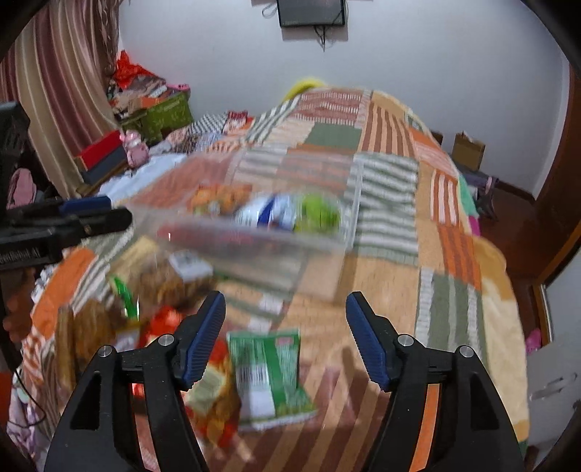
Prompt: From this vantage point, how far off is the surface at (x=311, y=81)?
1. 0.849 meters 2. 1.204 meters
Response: 2

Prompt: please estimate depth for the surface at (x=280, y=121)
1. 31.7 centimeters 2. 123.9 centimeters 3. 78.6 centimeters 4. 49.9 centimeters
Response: 4

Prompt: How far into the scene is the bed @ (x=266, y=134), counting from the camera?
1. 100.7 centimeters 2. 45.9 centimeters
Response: 2

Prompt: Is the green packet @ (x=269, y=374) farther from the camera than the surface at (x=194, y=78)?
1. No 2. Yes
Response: 1

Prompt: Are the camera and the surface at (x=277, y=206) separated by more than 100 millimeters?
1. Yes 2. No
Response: 1

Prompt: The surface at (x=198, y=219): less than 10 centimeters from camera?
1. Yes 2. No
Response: 2

